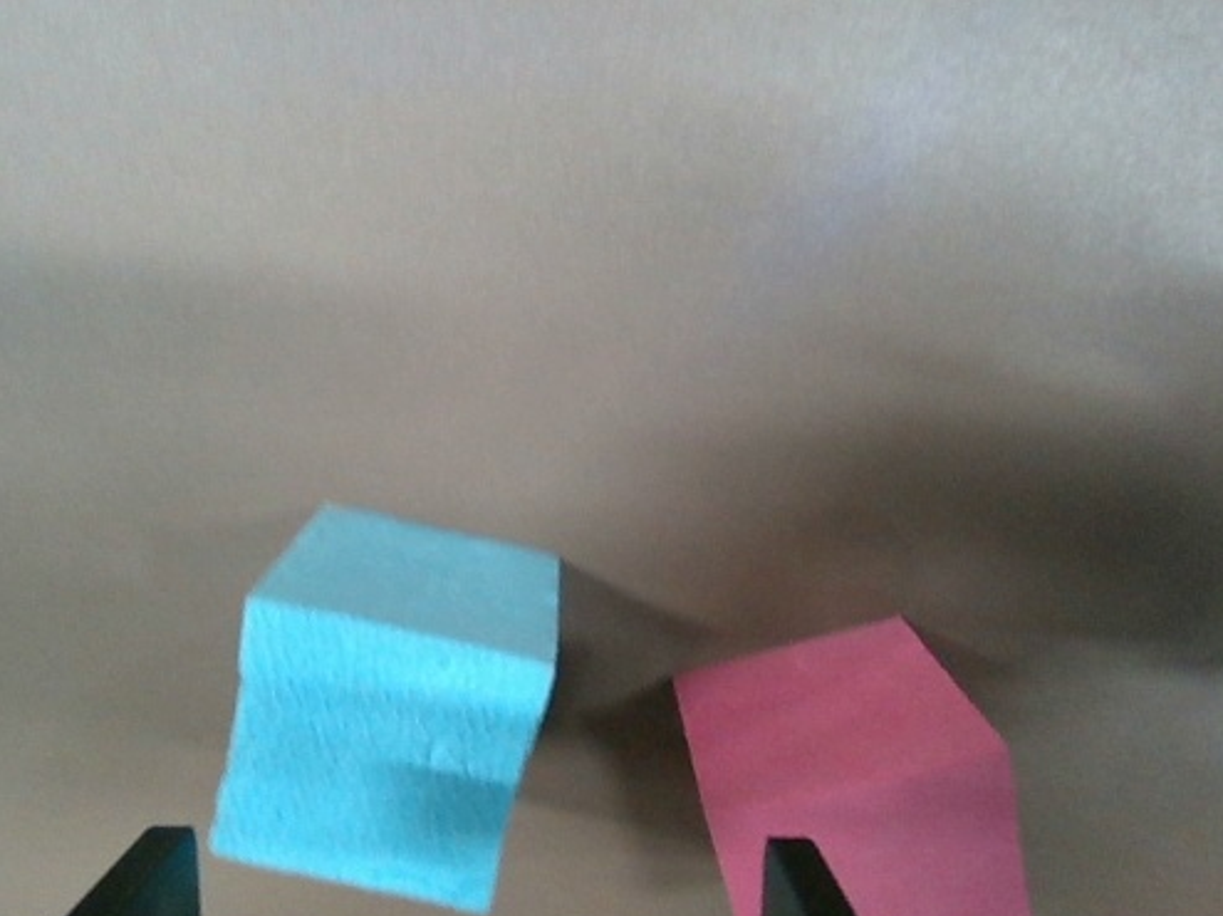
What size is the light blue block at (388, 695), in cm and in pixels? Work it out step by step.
Actual span ≈ 8.1 cm
Edges: (347, 884), (425, 526)
Span in the image = √((425 - 347)² + (884 - 526)²) = 366 px
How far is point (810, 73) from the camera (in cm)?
19.9
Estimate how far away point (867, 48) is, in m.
0.197
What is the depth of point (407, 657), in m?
0.178
